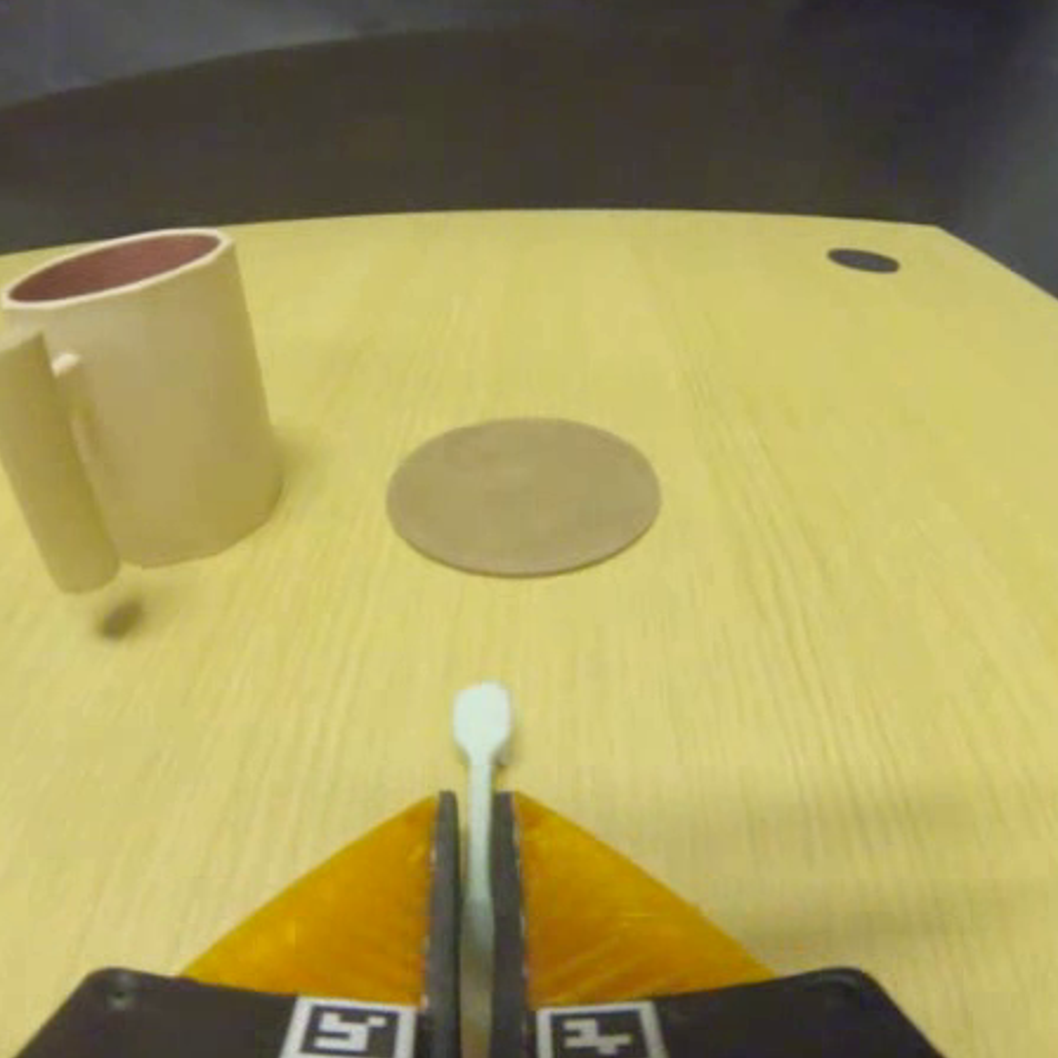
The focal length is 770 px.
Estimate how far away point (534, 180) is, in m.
0.615
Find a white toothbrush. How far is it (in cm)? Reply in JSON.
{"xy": [475, 740], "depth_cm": 16.4}
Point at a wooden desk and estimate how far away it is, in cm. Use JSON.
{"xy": [976, 589], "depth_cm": 20.4}
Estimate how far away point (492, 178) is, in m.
0.618
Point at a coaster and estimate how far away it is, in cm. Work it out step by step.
Pixel: (523, 492)
Endpoints: (388, 509), (659, 487)
Apparent span = √((659 − 388)² + (509 − 487)²) = 272 px
Real span ≈ 9.5 cm
Depth = focal length × real span ÷ apparent span = 770 × 9.5 ÷ 272 = 26.9 cm
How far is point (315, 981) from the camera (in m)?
0.078
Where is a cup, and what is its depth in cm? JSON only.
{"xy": [138, 395], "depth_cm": 20.0}
